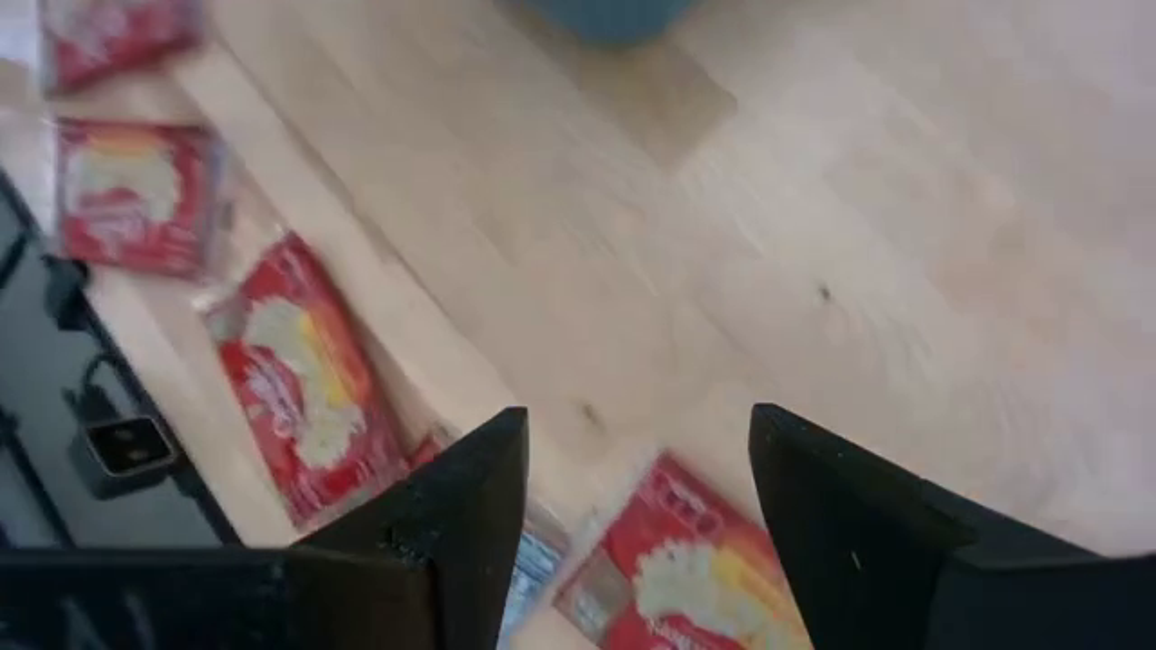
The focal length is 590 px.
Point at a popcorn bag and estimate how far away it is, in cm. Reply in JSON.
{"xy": [138, 170], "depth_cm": 40.7}
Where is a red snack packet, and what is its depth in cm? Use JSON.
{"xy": [676, 585], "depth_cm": 28.0}
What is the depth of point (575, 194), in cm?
30.6
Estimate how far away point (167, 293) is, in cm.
41.8
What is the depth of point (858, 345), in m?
0.261
